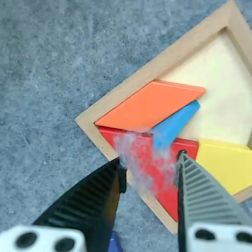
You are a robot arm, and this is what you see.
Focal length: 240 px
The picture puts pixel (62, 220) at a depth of 8.5 cm.
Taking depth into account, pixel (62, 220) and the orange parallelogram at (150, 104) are 8.9 cm apart.
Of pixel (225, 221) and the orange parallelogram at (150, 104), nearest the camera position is pixel (225, 221).
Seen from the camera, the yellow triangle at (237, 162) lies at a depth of 15.7 cm.
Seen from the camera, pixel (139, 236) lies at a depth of 20.1 cm.
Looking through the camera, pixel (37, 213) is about 20.4 cm away.
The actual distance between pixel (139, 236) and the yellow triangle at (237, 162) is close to 10.3 cm.
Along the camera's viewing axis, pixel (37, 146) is 18.1 cm out.
